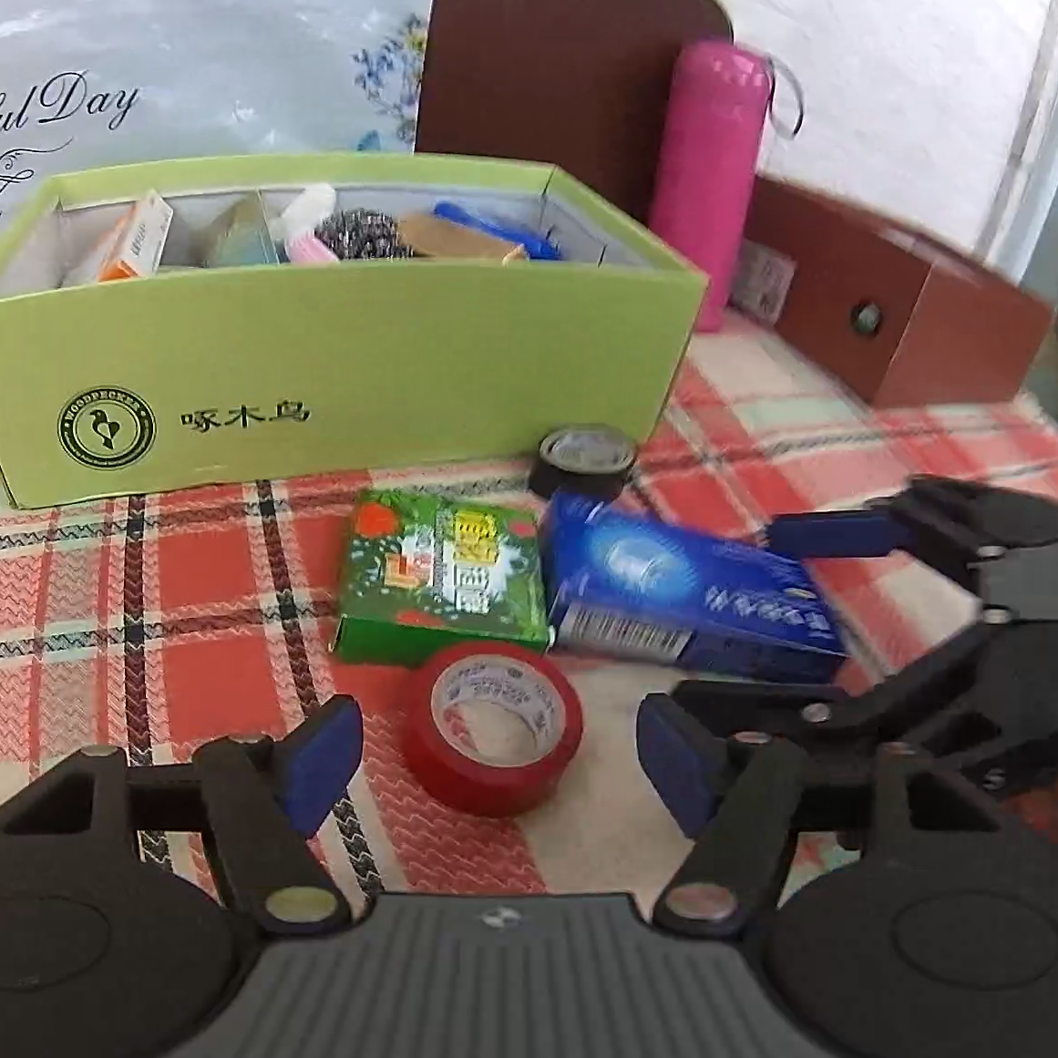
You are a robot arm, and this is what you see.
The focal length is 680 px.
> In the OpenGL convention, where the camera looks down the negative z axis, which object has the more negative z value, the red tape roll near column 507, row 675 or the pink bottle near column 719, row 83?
the pink bottle
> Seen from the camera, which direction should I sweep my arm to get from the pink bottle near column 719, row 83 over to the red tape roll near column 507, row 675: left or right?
left
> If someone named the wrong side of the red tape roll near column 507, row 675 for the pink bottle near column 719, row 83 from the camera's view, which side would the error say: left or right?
left
